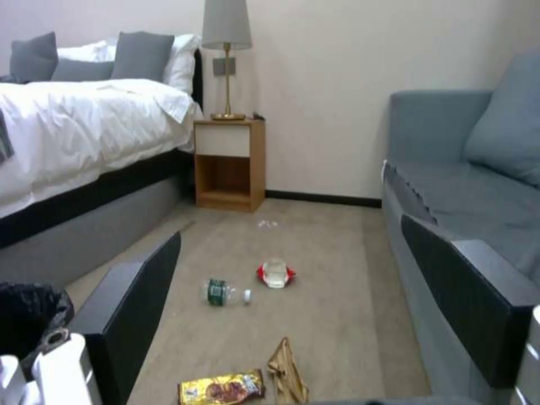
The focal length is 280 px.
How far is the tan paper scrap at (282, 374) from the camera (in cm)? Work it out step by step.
Actual span ≈ 6.8 cm
Edge pixels: (271, 379), (297, 369)
Apparent span = sqrt((297 - 271)^2 + (379 - 369)^2) = 28 px
Depth = focal length * actual span / apparent span = 280 * 6.8 / 28 = 68.0 cm
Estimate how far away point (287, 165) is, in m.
2.002
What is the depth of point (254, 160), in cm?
179.7
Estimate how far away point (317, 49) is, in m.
1.810
